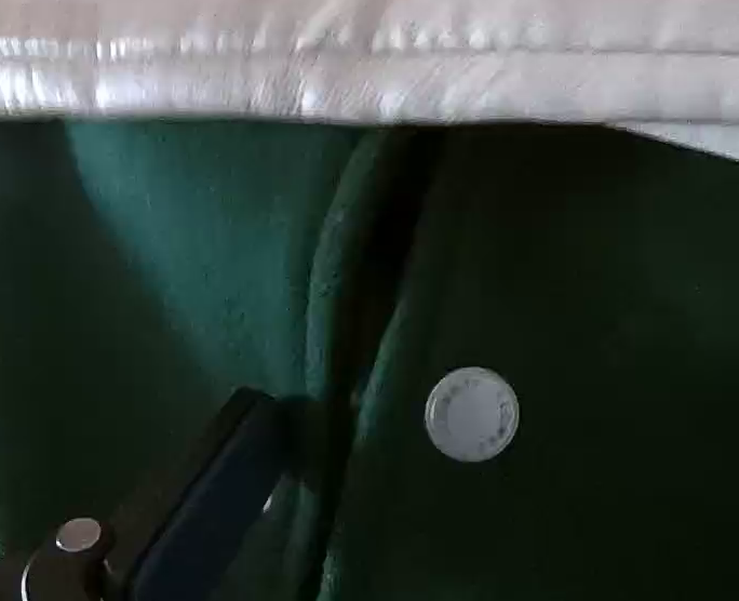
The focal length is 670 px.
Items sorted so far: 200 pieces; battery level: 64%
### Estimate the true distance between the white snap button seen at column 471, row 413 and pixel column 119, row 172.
I get 9 centimetres.

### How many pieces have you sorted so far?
I have sorted 200 pieces so far.

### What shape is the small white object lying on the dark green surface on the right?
Round, like a disc

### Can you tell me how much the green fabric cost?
I can't tell what the green fabric cost from what I see.

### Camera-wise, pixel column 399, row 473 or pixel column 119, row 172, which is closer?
Pretty sure it's pixel column 399, row 473.

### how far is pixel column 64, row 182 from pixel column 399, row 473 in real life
Somewhere around 10 centimetres.

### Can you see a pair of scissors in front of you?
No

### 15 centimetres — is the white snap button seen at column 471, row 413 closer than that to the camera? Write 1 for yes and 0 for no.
1

